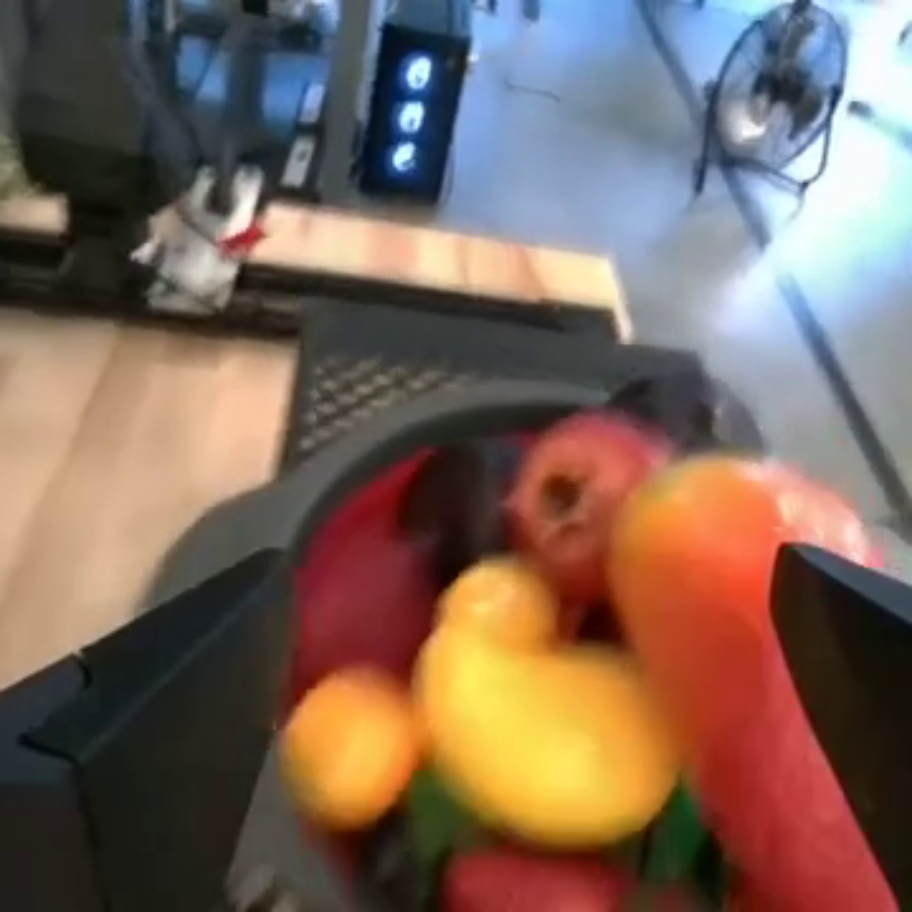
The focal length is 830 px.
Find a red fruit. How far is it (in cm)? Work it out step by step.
Location: (594, 454)
Edges: (541, 572), (616, 414)
Size in the image = √((616 - 541)² + (572 - 414)²) = 175 px
Actual size ≈ 4.3 cm
Depth = focal length · actual size / size in the image = 830 · 4.3 / 175 = 20.4 cm
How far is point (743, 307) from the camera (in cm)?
238.8
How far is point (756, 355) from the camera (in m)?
2.237
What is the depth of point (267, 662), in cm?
9.4
